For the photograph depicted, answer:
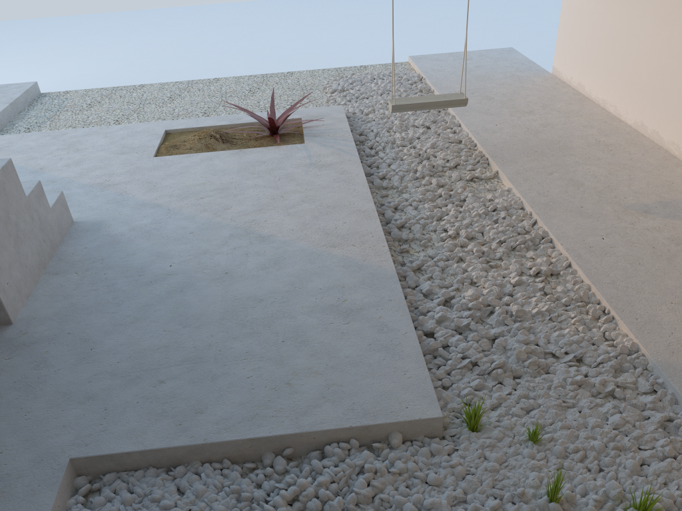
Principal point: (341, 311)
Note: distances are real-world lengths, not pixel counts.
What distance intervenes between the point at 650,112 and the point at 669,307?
6.62 ft

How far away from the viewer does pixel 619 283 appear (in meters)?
2.55

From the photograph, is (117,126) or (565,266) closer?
(565,266)

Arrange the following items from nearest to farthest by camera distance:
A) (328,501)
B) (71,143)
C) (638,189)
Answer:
1. (328,501)
2. (638,189)
3. (71,143)

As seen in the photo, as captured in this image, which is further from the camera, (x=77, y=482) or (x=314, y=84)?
(x=314, y=84)

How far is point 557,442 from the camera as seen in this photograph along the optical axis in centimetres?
187

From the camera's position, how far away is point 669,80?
359 cm

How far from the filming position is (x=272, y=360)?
7.13ft

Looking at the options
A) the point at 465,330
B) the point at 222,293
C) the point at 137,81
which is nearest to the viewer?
the point at 465,330

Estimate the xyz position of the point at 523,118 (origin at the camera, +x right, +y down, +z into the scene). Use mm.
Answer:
(1335, -1405, 4294)

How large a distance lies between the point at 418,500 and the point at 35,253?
2091 millimetres

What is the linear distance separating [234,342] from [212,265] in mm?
620

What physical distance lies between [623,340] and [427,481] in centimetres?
105

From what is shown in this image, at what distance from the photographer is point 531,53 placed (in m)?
8.52

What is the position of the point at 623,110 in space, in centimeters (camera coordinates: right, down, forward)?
(198, -140, 412)

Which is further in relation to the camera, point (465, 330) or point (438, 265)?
point (438, 265)

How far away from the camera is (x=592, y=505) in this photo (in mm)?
1671

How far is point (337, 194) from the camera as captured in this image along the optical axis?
330 cm

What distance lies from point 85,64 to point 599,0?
824cm

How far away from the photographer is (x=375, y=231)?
2924 mm

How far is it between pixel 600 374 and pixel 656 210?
1.38 meters

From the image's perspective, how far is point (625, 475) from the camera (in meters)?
1.77

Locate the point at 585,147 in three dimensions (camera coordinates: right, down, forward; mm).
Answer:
(1575, -1057, 3794)
